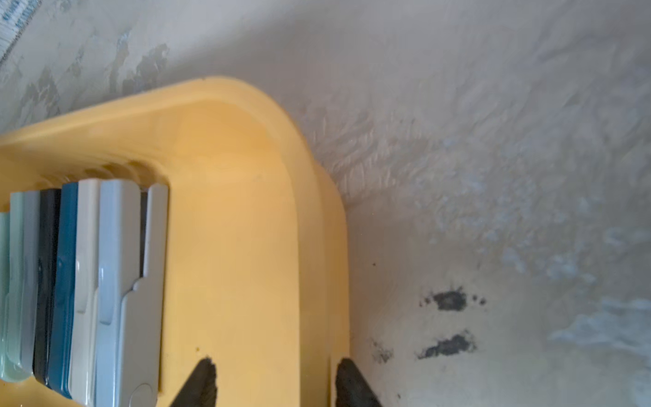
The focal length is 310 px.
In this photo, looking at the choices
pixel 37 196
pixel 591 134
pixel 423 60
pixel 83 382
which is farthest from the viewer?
pixel 37 196

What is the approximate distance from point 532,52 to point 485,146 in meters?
0.04

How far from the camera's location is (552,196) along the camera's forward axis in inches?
5.18

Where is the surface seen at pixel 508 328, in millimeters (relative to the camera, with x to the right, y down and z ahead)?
(69, 45, 133)

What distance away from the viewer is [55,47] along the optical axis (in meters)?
0.29

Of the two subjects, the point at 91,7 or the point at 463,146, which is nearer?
the point at 463,146

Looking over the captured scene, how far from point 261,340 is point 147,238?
95 millimetres

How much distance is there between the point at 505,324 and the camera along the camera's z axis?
13.4 cm

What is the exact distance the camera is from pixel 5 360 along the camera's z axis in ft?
0.74

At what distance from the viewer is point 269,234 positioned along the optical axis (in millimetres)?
171

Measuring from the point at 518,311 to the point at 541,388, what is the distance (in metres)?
0.03

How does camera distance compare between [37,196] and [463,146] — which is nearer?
[463,146]

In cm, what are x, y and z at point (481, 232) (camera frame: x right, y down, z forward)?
(6.2, 1.1, 13.9)

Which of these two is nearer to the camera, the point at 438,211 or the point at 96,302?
the point at 438,211

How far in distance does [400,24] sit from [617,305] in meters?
0.13

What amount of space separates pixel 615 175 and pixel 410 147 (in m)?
0.07

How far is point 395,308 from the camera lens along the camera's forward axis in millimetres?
149

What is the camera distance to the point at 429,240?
0.15 metres

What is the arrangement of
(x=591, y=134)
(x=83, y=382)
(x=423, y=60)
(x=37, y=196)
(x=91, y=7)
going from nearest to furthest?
1. (x=591, y=134)
2. (x=423, y=60)
3. (x=83, y=382)
4. (x=37, y=196)
5. (x=91, y=7)

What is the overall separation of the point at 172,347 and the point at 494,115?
0.21m

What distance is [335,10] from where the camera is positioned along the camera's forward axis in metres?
0.17

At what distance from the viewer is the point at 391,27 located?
15.8cm

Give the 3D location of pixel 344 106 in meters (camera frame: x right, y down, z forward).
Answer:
(0.008, -0.047, 0.164)
